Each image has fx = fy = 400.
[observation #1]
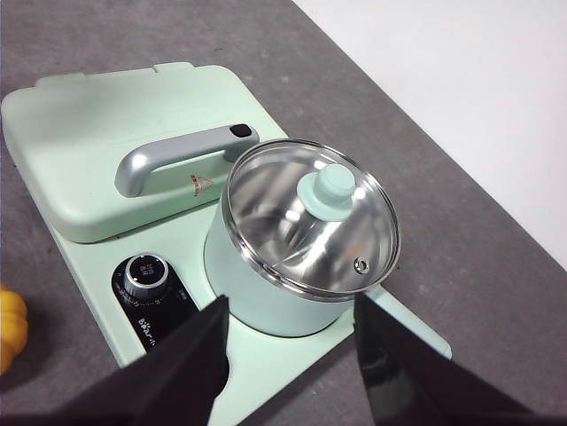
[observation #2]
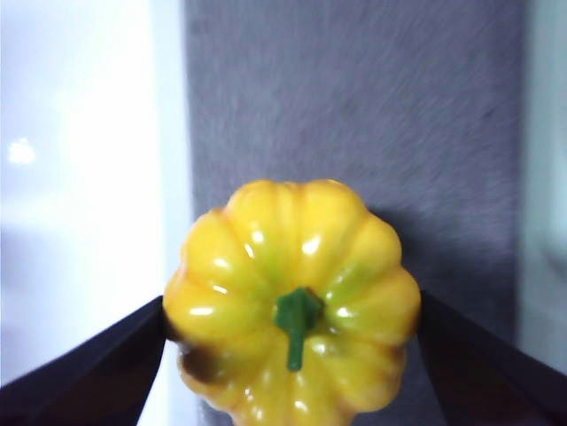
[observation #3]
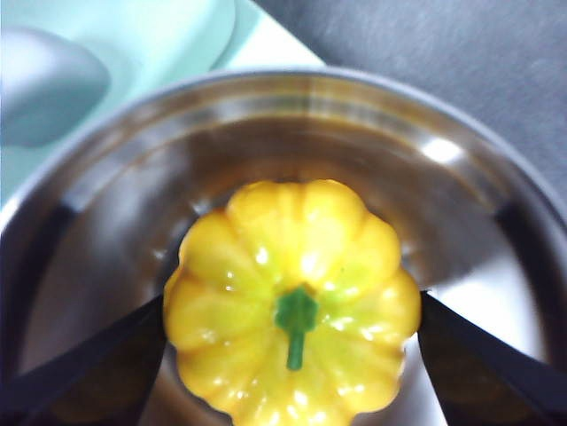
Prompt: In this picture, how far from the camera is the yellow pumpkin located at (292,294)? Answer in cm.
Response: 9.8

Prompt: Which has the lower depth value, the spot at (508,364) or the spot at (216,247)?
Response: spot at (508,364)

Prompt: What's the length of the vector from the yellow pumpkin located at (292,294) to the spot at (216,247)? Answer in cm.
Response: 2.2

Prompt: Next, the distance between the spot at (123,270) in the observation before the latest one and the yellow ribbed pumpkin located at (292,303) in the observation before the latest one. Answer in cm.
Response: 14.2

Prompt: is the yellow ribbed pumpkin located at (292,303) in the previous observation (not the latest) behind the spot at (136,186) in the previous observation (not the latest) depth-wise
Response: nope

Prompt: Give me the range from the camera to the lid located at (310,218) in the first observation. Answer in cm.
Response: 32.5

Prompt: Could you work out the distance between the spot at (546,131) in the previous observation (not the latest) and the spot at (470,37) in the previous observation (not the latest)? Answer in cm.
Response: 6.9

